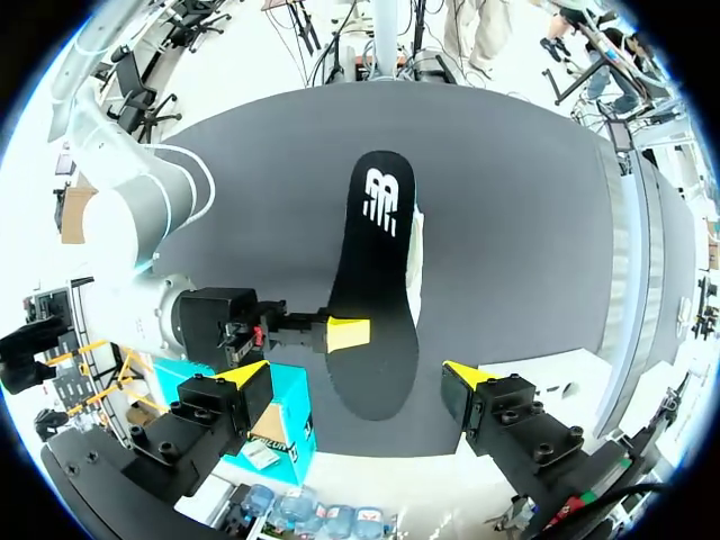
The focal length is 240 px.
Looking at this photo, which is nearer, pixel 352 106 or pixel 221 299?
pixel 221 299

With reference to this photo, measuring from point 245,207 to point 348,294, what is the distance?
16.84 inches

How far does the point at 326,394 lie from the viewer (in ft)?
1.715

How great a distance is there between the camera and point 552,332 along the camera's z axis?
43.8cm

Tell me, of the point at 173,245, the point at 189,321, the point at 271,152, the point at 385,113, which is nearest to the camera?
the point at 189,321

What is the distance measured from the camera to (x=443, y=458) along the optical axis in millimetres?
500

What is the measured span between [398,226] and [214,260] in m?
0.517

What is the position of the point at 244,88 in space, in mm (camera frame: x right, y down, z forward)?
(-861, -1431, 1230)

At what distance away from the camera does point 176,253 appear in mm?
541

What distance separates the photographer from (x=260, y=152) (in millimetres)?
480

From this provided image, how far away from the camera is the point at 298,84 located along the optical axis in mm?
1187

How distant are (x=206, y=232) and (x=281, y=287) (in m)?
0.264

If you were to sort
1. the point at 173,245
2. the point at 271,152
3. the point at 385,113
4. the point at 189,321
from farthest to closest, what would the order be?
the point at 173,245, the point at 271,152, the point at 385,113, the point at 189,321

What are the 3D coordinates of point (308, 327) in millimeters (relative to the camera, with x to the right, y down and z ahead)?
(-40, 42, 188)

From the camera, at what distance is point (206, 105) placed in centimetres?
127.9

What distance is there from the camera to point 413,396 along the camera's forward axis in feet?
1.631

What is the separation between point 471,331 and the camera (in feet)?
1.528

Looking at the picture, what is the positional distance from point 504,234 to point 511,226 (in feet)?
0.087

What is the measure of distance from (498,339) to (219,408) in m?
0.552

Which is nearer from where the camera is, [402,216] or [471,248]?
[402,216]

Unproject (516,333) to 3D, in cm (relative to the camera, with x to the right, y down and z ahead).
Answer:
(37.1, 13.4, 45.2)

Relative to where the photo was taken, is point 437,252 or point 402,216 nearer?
point 402,216

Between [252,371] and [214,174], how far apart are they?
0.613 metres
